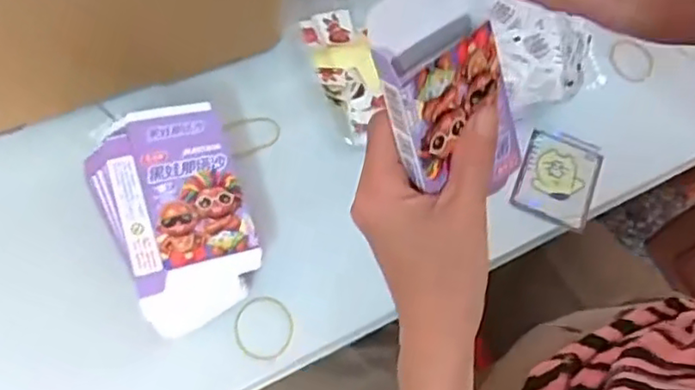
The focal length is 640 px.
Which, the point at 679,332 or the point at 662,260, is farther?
the point at 662,260

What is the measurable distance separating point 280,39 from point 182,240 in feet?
0.665

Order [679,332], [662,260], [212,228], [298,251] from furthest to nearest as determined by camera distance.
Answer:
[662,260] > [298,251] > [212,228] > [679,332]

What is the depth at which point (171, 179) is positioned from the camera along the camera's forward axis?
44.3 centimetres

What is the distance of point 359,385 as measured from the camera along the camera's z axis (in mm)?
574

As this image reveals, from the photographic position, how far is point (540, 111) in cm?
53.8

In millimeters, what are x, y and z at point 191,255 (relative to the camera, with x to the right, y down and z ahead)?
(-103, 40, 424)

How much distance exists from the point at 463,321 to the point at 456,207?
0.181 ft

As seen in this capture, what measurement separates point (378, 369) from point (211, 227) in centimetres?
23.3

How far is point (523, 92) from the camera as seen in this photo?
0.541m

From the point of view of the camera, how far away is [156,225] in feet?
1.396

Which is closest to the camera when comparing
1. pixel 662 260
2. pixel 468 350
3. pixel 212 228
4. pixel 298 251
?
pixel 468 350

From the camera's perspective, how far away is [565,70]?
541 millimetres

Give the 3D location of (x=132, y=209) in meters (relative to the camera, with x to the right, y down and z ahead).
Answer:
(-0.143, 0.009, 0.427)

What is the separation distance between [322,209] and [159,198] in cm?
12.9

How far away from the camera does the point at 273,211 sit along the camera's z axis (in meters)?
0.502

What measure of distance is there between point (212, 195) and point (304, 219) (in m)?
0.087

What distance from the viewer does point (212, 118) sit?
474 millimetres

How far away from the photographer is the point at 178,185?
1.450 ft

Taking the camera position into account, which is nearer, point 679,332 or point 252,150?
point 679,332

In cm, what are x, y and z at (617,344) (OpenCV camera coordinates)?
(17.6, 9.7, 41.8)

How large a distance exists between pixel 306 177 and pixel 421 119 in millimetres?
217

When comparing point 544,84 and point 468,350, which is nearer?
point 468,350
